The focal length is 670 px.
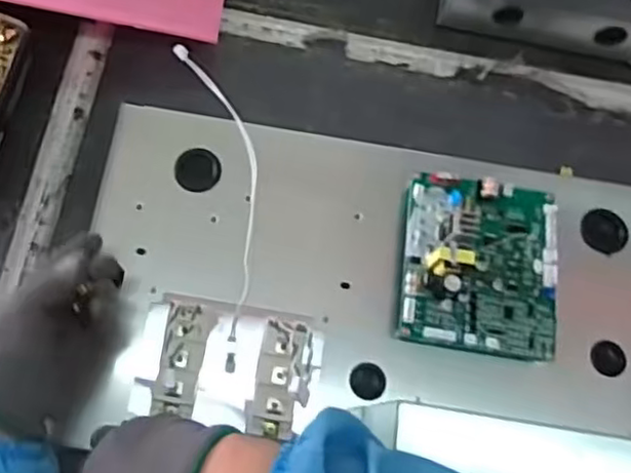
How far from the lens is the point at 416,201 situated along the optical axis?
2.001 feet

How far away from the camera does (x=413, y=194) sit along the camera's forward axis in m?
0.611

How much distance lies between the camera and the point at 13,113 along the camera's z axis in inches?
25.36

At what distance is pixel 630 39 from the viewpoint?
73.7cm

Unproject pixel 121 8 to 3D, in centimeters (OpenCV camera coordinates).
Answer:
(-20.4, -23.7, 66.9)

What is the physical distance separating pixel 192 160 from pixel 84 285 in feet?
0.522

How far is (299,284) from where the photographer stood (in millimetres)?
598

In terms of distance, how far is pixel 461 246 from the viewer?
57.1cm

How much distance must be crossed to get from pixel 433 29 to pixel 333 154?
0.219m

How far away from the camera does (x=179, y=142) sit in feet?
1.990

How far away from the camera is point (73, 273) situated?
49.3 centimetres

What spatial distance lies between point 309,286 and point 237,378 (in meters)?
0.101

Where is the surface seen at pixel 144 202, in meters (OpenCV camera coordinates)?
(-0.157, -0.031, 0.593)

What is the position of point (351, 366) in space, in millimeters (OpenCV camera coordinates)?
(27, 110, 590)

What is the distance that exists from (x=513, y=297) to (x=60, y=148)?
452 millimetres

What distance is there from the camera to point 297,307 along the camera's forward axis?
0.592 m
